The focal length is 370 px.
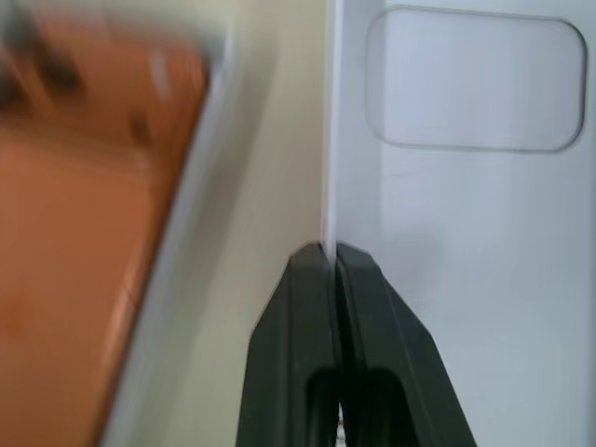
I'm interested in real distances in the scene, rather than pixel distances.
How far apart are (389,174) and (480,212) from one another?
0.032 m

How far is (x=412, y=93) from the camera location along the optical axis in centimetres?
11.8

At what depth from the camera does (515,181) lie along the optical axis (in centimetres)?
12.0

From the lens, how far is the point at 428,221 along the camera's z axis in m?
0.115

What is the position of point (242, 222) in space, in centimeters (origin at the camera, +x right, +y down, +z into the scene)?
(-1.8, 0.0, 13.3)

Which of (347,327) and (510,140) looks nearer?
(347,327)

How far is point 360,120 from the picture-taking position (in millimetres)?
118

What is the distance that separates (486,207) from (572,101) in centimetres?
4.9

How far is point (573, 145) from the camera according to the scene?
12.4 centimetres

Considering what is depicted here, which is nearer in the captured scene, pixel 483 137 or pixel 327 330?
pixel 327 330

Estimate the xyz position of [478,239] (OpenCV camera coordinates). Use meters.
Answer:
(0.059, 0.005, 0.116)

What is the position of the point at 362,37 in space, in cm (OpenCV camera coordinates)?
(2.3, -6.0, 11.9)

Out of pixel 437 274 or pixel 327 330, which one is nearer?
pixel 327 330

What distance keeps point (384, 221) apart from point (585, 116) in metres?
0.080

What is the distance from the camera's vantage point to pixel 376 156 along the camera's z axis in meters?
0.117

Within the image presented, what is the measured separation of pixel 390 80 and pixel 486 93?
32mm

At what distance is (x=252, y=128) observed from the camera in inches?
5.26

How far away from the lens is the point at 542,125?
0.122 m

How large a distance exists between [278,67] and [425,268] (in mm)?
86

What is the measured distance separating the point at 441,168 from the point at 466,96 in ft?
0.083

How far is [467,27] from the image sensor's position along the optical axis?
0.119 m
